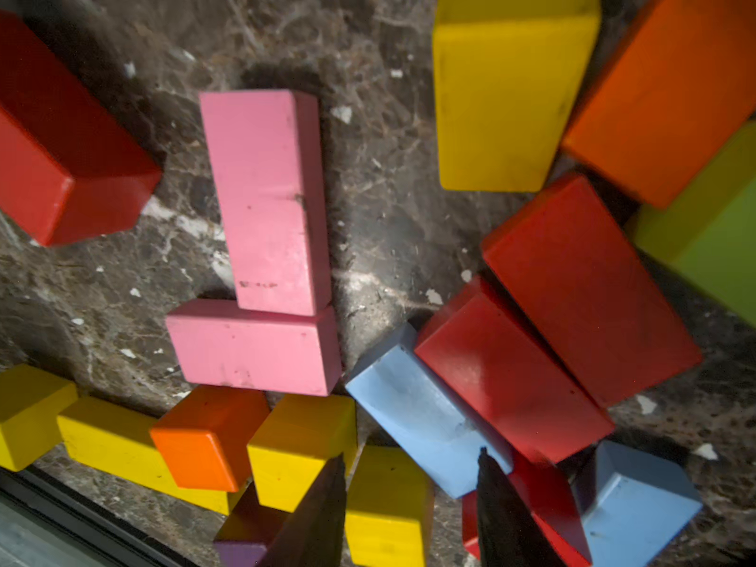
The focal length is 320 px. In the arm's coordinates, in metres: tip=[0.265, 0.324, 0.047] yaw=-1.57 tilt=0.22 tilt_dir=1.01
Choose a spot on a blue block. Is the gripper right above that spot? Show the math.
Blue block: at (442, 433)
Going straight down, the gripper lands at: (417, 426)
Error right in the picture ≈ 0.009 m
Error up in the picture ≈ -0.002 m
Picture right, in the arm's axes = (cos(yaw), sin(yaw)) = (cos(-1.57), sin(-1.57)) = (0.001, -1.000)
Picture up, in the arm's axes = (-sin(yaw), cos(yaw)) = (1.000, 0.001)
Move = error right × picture right + error up × picture up = 0.009 × (0.001, -1.000) + (-0.002) × (1.000, 0.001) = (-0.002, -0.009) m
New position = tip + move = (0.265, 0.324) + (-0.002, -0.009) = (0.263, 0.315) m
Distance to move = √((-0.002)² + (-0.009)²) = 0.009 m
Lined up (within 0.02 m)? 0.009 < 0.02, so yes
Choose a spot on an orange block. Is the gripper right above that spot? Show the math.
Orange block: at (203, 433)
Going straight down, the gripper lands at: (417, 426)
Error right in the picture ≈ -0.078 m
Error up in the picture ≈ -0.007 m
Picture right, in the arm's axes = (cos(yaw), sin(yaw)) = (cos(-1.57), sin(-1.57)) = (0.001, -1.000)
Picture up, in the arm's axes = (-sin(yaw), cos(yaw)) = (1.000, 0.001)
Move = error right × picture right + error up × picture up = -0.078 × (0.001, -1.000) + (-0.007) × (1.000, 0.001) = (-0.007, 0.078) m
New position = tip + move = (0.265, 0.324) + (-0.007, 0.078) = (0.258, 0.402) m
Distance to move = √((-0.007)² + 0.078²) = 0.078 m
Lined up (within 0.02 m)? 0.078 ≥ 0.02, so no
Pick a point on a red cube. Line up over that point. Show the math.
Red cube: at (46, 152)
Going straight down, the gripper lands at: (417, 426)
Error right in the picture ≈ -0.101 m
Error up in the picture ≈ 0.083 m
Picture right, in the arm's axes = (cos(yaw), sin(yaw)) = (cos(-1.57), sin(-1.57)) = (0.001, -1.000)
Picture up, in the arm's axes = (-sin(yaw), cos(yaw)) = (1.000, 0.001)
Move = error right × picture right + error up × picture up = -0.101 × (0.001, -1.000) + 0.083 × (1.000, 0.001) = (0.083, 0.101) m
New position = tip + move = (0.265, 0.324) + (0.083, 0.101) = (0.348, 0.425) m
Distance to move = √(0.083² + 0.101²) = 0.131 m
Lined up already (within 0.02 m)? 0.131 ≥ 0.02, so no
